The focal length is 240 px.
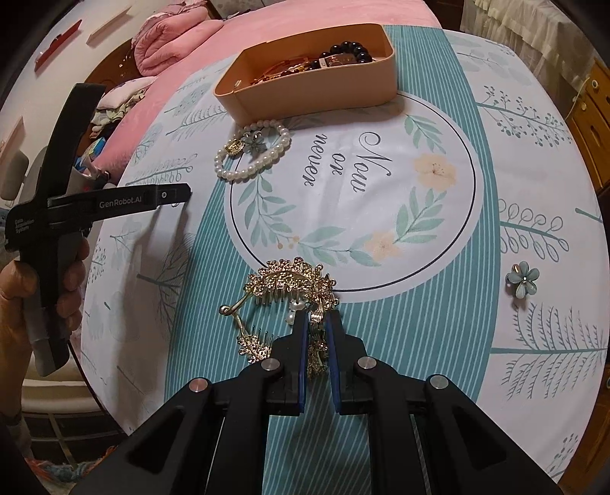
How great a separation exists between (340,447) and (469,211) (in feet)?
0.562

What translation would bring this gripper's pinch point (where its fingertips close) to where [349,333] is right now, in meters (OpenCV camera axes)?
(0.018, 0.005, 0.001)

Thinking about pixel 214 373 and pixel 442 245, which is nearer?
pixel 442 245

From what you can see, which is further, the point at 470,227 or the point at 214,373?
the point at 214,373

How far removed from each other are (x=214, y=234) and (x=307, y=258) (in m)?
0.086

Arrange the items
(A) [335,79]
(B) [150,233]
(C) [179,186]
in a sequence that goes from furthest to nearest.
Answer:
(B) [150,233]
(C) [179,186]
(A) [335,79]

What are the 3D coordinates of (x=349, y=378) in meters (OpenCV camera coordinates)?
(0.012, 0.042, 0.076)

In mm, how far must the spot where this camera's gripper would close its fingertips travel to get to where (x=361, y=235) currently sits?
62

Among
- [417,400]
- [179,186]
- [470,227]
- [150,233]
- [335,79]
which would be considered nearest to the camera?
[417,400]

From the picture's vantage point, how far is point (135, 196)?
0.117 meters

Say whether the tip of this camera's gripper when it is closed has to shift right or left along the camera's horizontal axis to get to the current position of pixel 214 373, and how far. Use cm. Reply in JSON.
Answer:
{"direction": "left", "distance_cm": 7.6}

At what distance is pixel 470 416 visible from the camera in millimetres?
49

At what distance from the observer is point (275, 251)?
0.518 feet

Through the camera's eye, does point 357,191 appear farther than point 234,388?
Yes

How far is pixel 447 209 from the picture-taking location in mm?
131

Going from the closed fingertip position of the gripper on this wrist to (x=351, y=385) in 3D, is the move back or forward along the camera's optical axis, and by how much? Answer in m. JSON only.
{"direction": "back", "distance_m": 0.056}

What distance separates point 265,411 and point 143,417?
230 millimetres

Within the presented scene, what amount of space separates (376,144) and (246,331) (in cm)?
16.6

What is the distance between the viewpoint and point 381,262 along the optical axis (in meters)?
0.136

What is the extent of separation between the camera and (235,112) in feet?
0.609

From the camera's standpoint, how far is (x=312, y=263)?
148 millimetres

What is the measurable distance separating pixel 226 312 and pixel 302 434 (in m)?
0.097

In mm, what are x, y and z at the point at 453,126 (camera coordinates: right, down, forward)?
(114, -112, 143)

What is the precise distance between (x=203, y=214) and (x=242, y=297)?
0.094 metres

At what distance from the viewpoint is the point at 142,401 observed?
0.164m

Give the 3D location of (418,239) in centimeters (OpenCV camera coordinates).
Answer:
(6.3, -1.4, 13.2)

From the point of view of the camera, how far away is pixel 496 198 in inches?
4.78
